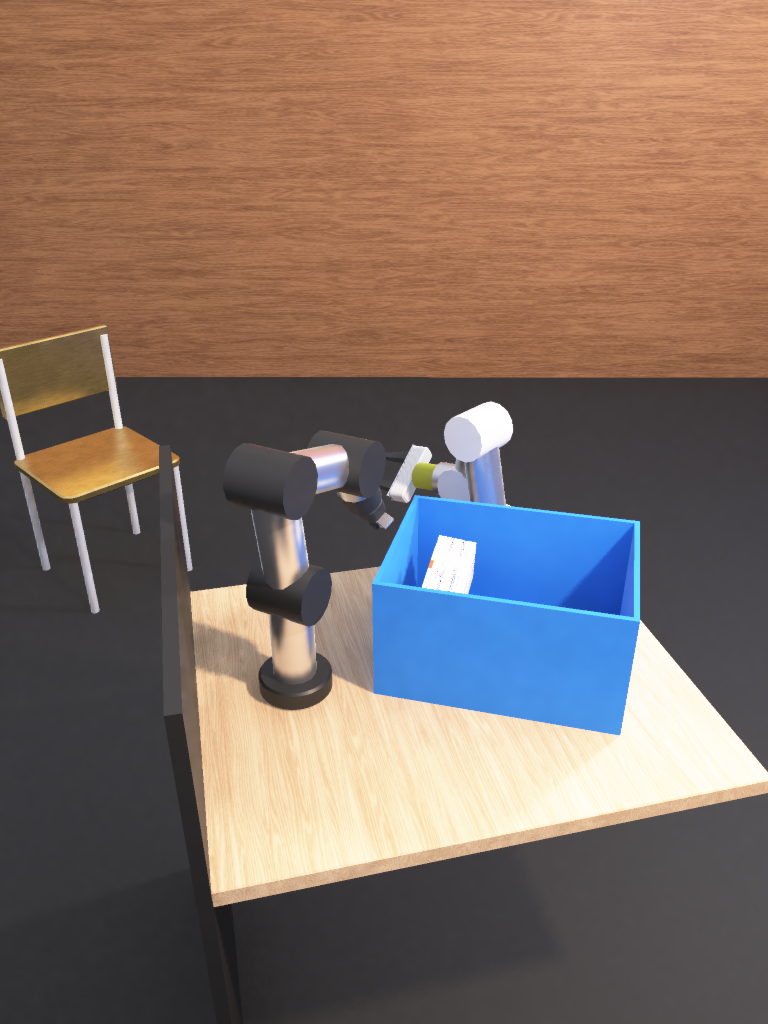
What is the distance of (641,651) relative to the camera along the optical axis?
59.95 inches

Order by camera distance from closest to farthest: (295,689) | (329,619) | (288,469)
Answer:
(288,469) → (295,689) → (329,619)

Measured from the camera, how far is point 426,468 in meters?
1.769

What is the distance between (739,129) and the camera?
14.204 ft

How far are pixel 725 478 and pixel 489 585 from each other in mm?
2614

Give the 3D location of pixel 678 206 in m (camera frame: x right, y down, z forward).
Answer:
(1.552, -1.610, 4.514)

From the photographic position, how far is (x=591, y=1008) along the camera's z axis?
5.779ft

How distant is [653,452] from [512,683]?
9.847 ft

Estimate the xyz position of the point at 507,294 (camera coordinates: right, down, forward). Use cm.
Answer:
(68.6, -120.8, 475.5)

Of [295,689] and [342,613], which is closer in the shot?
[295,689]

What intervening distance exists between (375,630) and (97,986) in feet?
3.604

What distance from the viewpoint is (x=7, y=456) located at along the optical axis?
160.91 inches

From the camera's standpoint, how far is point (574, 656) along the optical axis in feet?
4.236

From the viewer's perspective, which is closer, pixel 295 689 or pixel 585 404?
pixel 295 689

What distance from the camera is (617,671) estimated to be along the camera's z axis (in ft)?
4.214

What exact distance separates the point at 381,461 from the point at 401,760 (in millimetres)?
470

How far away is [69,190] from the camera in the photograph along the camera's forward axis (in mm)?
4525

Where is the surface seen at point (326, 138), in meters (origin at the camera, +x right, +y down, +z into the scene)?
(-0.294, -1.910, 4.381)

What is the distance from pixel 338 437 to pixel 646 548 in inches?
88.86

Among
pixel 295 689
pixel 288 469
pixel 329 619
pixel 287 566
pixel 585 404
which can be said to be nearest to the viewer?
pixel 288 469

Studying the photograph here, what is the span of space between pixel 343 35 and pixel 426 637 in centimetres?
377.6

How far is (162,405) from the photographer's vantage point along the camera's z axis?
4.639 metres
